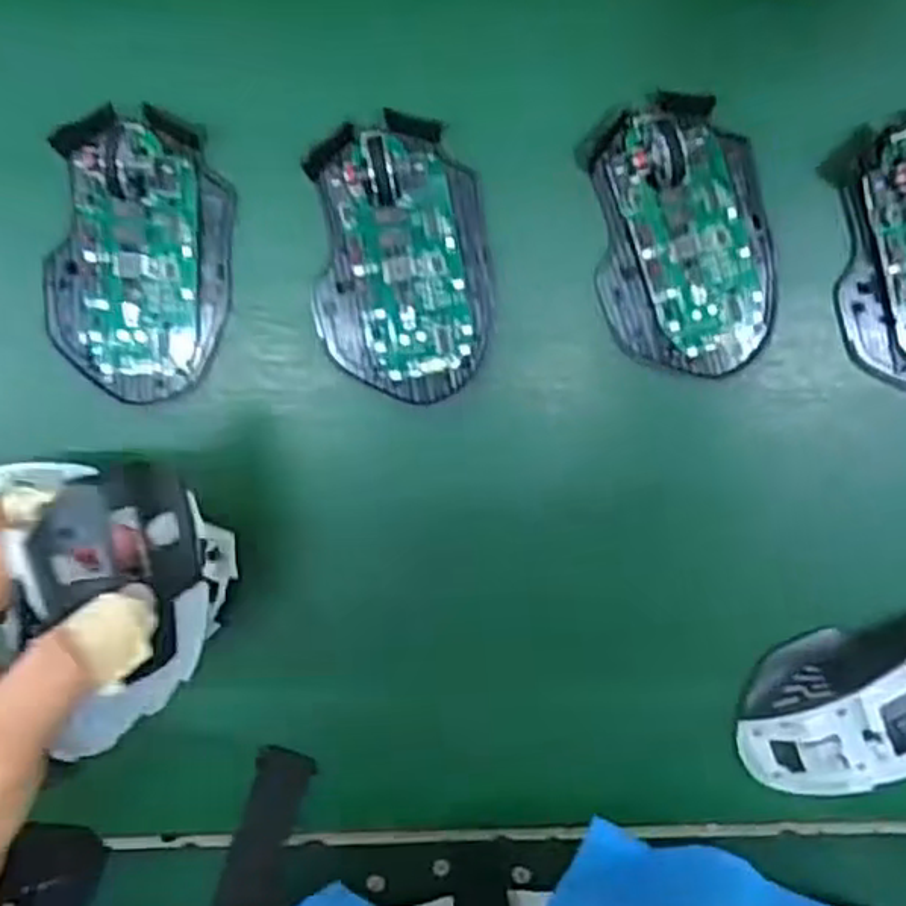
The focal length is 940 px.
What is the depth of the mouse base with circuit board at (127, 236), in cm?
38.1
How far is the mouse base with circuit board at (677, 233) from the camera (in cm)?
38.6
